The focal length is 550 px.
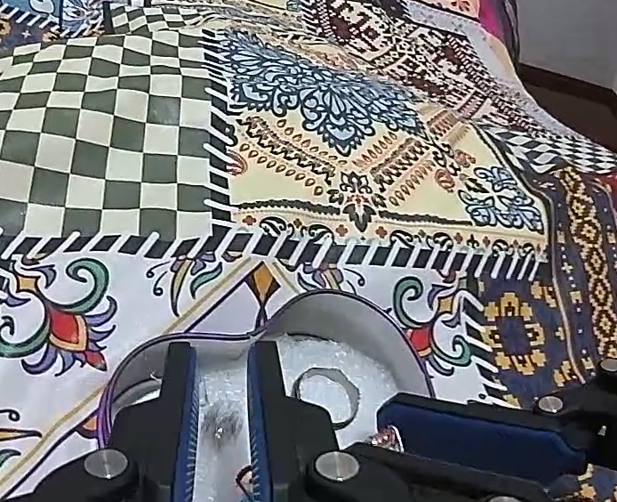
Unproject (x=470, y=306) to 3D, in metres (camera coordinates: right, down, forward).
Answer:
(0.072, 0.025, 0.234)

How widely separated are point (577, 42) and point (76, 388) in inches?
83.50

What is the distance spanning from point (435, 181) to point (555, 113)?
6.001 ft

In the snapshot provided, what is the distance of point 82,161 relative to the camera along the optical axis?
0.199 metres

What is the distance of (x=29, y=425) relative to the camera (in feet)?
0.461

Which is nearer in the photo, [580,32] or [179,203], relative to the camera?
[179,203]

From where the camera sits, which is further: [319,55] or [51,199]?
[319,55]

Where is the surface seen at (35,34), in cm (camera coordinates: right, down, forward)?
(-20.9, -16.9, 36.3)

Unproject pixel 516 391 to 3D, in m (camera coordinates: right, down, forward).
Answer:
(0.090, 0.060, 0.218)

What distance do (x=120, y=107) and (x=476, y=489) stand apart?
196mm

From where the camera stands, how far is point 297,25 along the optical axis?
20.11 inches

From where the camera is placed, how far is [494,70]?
0.613 metres

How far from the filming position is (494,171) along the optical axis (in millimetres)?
285

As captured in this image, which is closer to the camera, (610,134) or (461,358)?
(461,358)

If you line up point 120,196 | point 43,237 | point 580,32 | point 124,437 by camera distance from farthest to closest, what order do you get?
1. point 580,32
2. point 120,196
3. point 43,237
4. point 124,437

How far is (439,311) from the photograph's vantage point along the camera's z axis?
22.8cm

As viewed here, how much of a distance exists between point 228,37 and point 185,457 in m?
0.254

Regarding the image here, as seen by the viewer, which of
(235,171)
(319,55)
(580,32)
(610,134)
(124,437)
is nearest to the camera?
(124,437)

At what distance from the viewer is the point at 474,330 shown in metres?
0.232

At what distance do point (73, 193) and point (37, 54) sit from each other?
0.289 ft

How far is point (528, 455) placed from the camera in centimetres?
12.3

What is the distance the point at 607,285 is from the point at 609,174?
167 mm

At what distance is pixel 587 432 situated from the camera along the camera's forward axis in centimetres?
12.2
